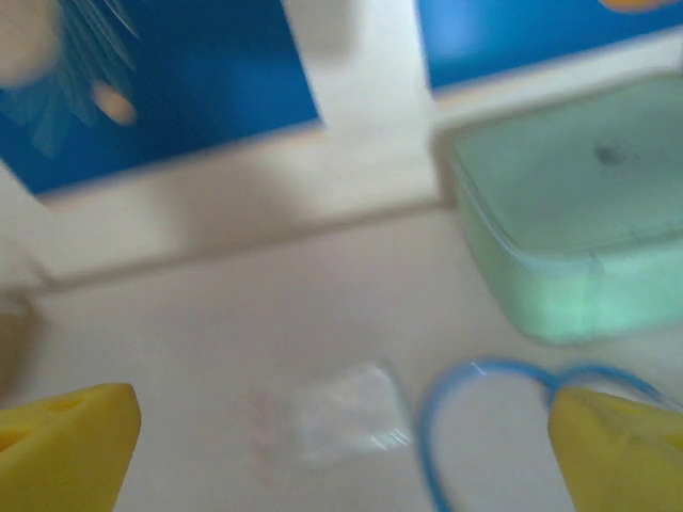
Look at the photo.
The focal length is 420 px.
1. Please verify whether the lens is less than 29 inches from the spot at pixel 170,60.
Yes
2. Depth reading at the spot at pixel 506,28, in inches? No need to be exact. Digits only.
16
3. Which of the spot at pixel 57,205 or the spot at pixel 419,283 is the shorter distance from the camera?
spot at pixel 419,283
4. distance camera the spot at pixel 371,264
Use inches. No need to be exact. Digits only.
19
